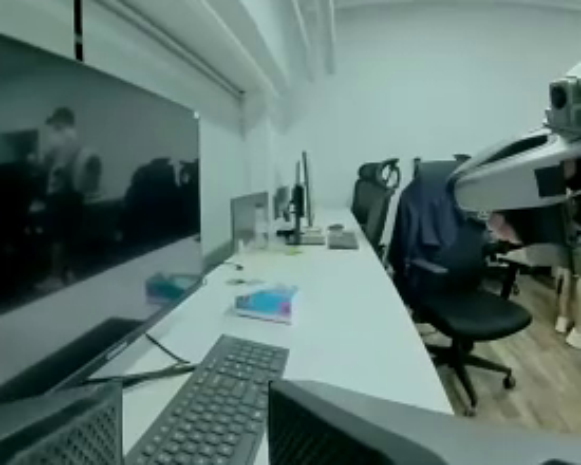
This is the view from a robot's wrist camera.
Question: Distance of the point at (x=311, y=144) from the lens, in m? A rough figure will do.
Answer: 3.32 m from the camera.

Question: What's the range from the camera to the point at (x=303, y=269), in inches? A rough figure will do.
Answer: Around 46 in.

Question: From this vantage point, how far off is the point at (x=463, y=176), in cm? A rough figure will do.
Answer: It's about 22 cm away.

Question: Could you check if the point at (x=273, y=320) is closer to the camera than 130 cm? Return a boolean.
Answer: true

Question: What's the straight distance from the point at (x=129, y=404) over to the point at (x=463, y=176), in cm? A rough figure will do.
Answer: Approximately 47 cm.

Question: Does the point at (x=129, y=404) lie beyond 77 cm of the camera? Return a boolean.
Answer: false

